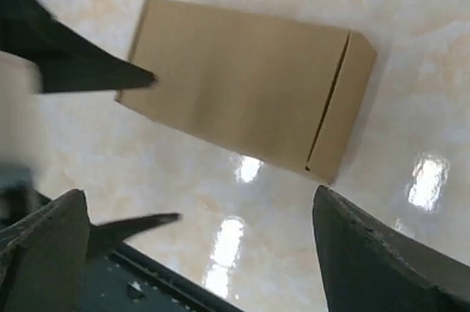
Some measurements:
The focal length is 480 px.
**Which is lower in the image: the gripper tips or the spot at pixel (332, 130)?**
the gripper tips

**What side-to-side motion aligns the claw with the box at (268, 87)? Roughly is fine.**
right by 40 millimeters

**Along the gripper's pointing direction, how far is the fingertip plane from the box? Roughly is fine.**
144 millimeters

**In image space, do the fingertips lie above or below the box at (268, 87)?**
below

